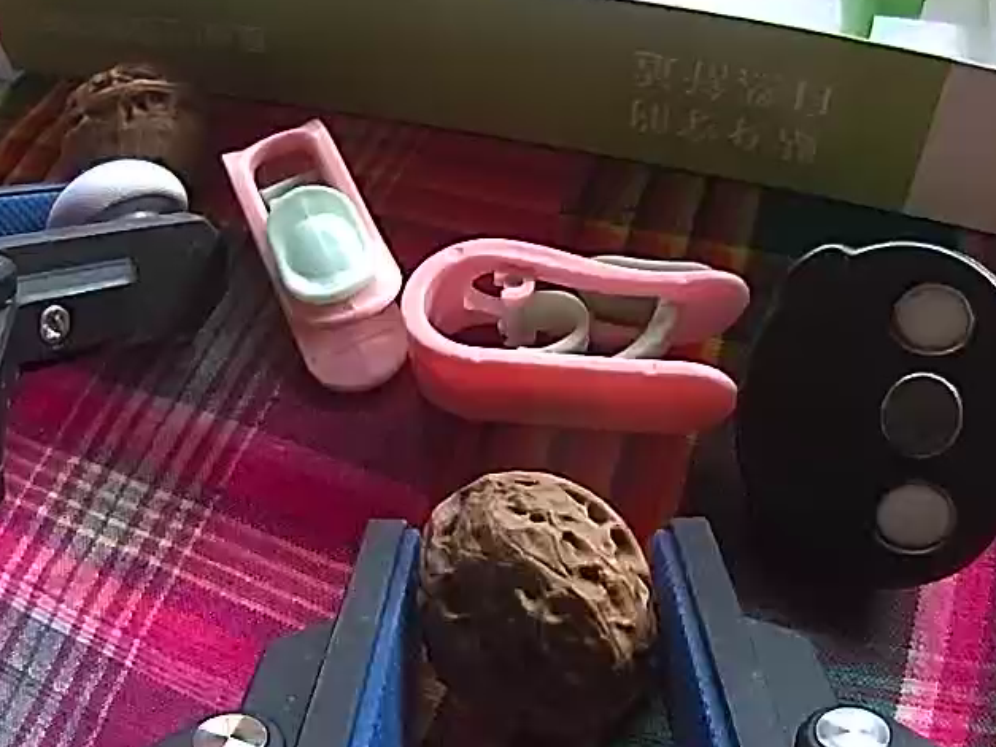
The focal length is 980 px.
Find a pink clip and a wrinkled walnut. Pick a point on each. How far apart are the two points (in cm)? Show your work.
Pink clip: pixel (529, 290), depth ≈ 14.0 cm
Wrinkled walnut: pixel (537, 619), depth ≈ 10.0 cm
Offset across the image ≈ 3.5 cm
Depth offset = 14.0 - 10.0 = 4.0 cm
Total distance = sqrt(offset across the image^2 + depth offset^2) = sqrt(3.5^2 + 4.0^2) = 5.3 cm
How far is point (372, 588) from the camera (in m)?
0.10
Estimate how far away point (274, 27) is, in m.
0.18
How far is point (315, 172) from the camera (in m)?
0.16
